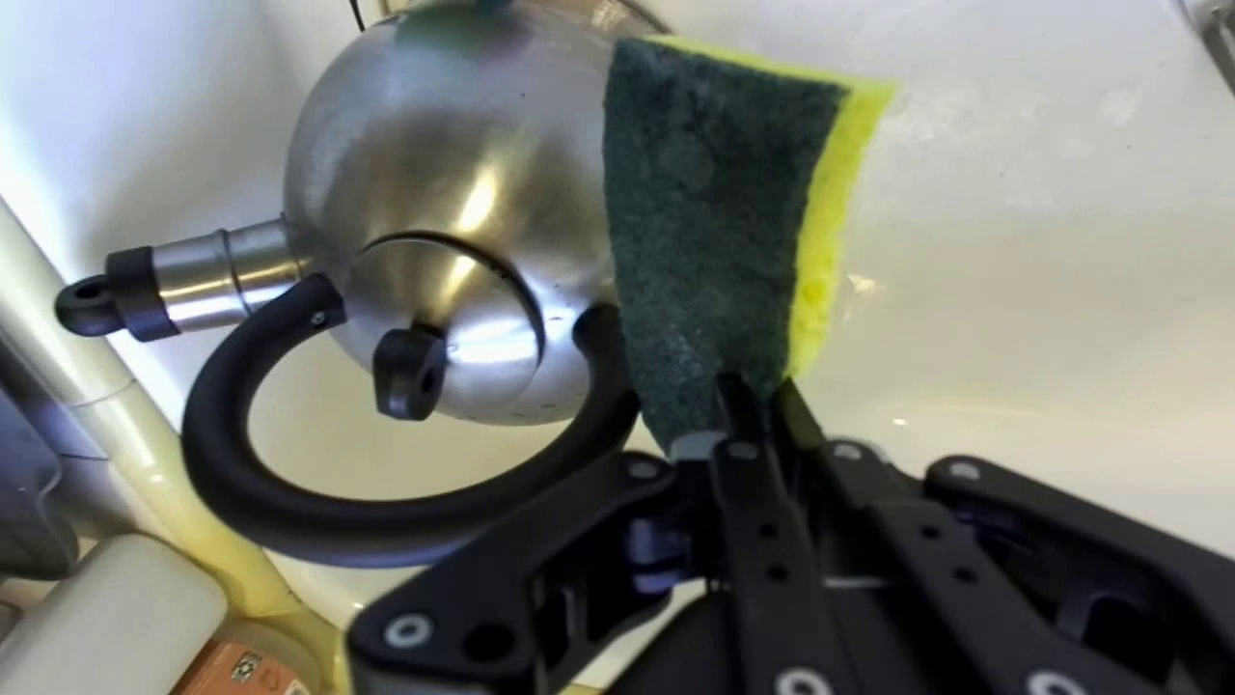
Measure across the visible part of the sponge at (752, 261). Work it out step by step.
Actual size ≈ 5.4 cm
Opposite edges: (609, 229), (836, 280)
Size in the image = sqrt((836 - 609)^2 + (280 - 229)^2) = 233 px
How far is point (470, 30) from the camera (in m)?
0.261
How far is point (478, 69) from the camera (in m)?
0.250
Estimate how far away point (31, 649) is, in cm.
29.4
